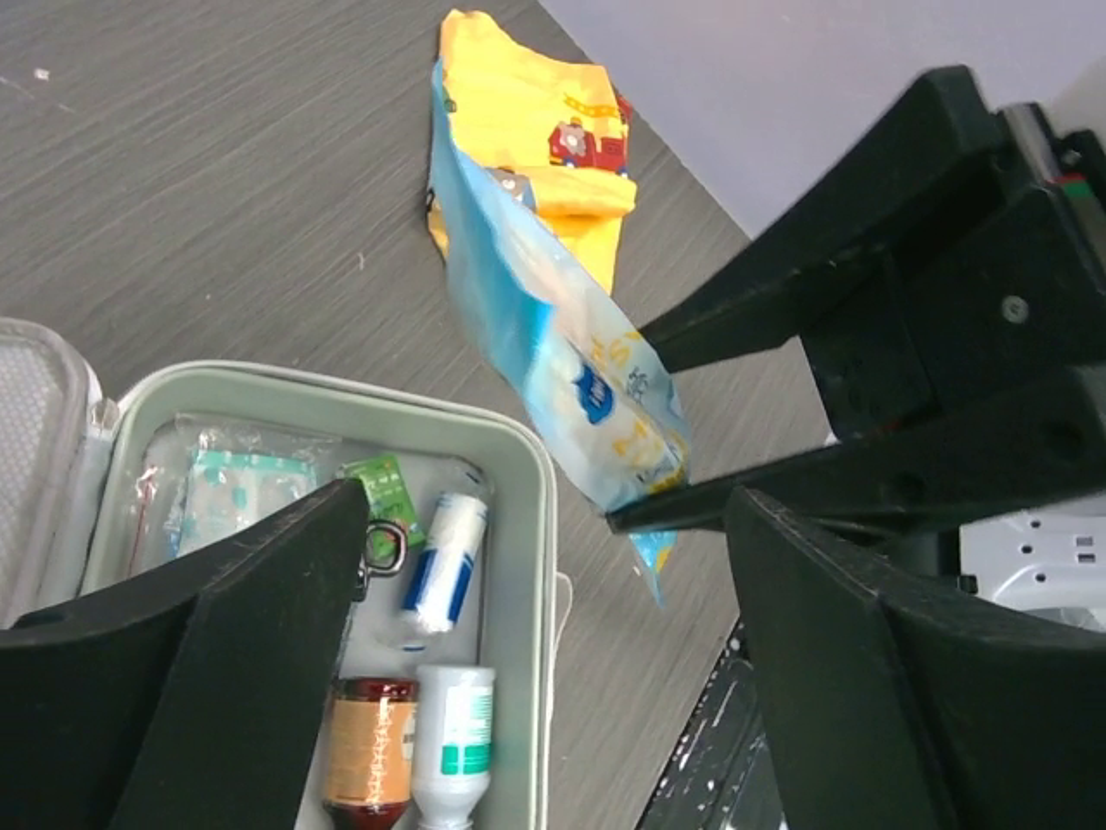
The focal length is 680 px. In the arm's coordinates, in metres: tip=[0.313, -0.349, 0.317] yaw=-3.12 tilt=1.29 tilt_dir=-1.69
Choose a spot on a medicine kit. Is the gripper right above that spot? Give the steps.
Medicine kit: pixel (121, 485)
Going straight down, the gripper lands at: (315, 608)
Error right in the picture ~ -0.104 m
Error up in the picture ~ 0.043 m
Picture right, in the arm's axes = (cos(yaw), sin(yaw)) = (cos(-3.12), sin(-3.12)) = (-1.000, -0.022)
Picture up, in the arm's axes = (-sin(yaw), cos(yaw)) = (0.022, -1.000)
Move = error right * picture right + error up * picture up = -0.104 * (-1.000, -0.022) + 0.043 * (0.022, -1.000) = (0.105, -0.041) m
Target = tip + move = (0.313, -0.349) + (0.105, -0.041) = (0.418, -0.390) m
Distance to move = sqrt(0.105**2 + (-0.041)**2) = 0.113 m
Lined up (within 0.02 m)? 0.113 >= 0.02, so no
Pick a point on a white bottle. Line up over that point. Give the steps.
White bottle: pixel (451, 777)
Going straight down, the gripper lands at: (315, 608)
Error right in the picture ~ 0.073 m
Error up in the picture ~ -0.088 m
Picture right, in the arm's axes = (cos(yaw), sin(yaw)) = (cos(-3.12), sin(-3.12)) = (-1.000, -0.022)
Picture up, in the arm's axes = (-sin(yaw), cos(yaw)) = (0.022, -1.000)
Move = error right * picture right + error up * picture up = 0.073 * (-1.000, -0.022) + (-0.088) * (0.022, -1.000) = (-0.075, 0.086) m
Target = tip + move = (0.313, -0.349) + (-0.075, 0.086) = (0.238, -0.263) m
Distance to move = sqrt((-0.075)**2 + 0.086**2) = 0.114 m
Lined up to begin with (within 0.02 m)? 0.114 >= 0.02, so no
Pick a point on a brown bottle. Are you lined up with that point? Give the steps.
Brown bottle: pixel (367, 796)
Going straight down, the gripper lands at: (315, 608)
Error right in the picture ~ 0.029 m
Error up in the picture ~ -0.094 m
Picture right, in the arm's axes = (cos(yaw), sin(yaw)) = (cos(-3.12), sin(-3.12)) = (-1.000, -0.022)
Picture up, in the arm's axes = (-sin(yaw), cos(yaw)) = (0.022, -1.000)
Move = error right * picture right + error up * picture up = 0.029 * (-1.000, -0.022) + (-0.094) * (0.022, -1.000) = (-0.031, 0.093) m
Target = tip + move = (0.313, -0.349) + (-0.031, 0.093) = (0.282, -0.256) m
Distance to move = sqrt((-0.031)**2 + 0.093**2) = 0.098 m
Lined up (within 0.02 m)? 0.098 >= 0.02, so no
